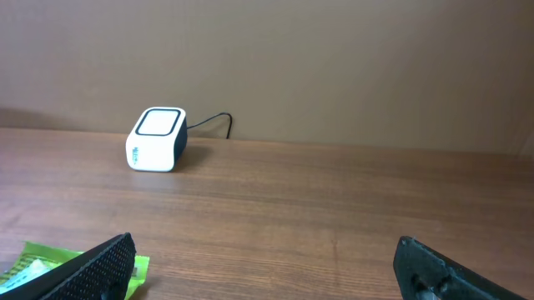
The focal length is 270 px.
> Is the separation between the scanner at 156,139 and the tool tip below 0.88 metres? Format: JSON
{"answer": true}
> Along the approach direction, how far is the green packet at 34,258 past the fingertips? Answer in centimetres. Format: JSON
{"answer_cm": 13}
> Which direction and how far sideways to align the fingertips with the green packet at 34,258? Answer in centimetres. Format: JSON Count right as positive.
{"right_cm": -24}
